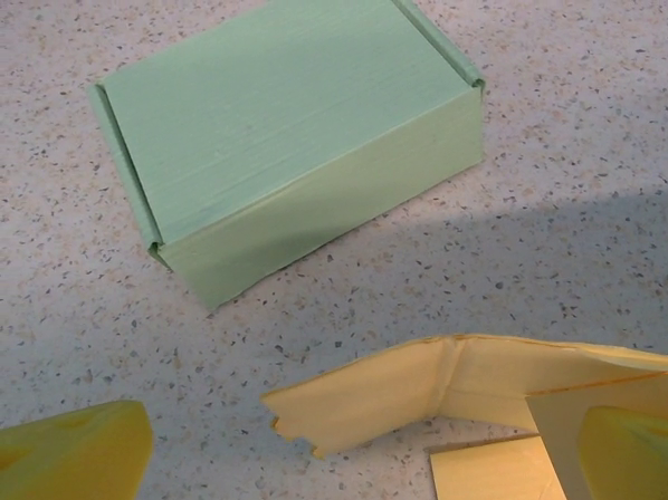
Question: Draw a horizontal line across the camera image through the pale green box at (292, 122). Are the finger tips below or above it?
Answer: below

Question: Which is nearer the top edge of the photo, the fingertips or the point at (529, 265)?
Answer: the point at (529, 265)

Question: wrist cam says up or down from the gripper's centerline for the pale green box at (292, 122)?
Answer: up

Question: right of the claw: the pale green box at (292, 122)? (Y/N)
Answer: N

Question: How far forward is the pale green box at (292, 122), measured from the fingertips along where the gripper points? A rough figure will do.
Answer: ~0.12 m

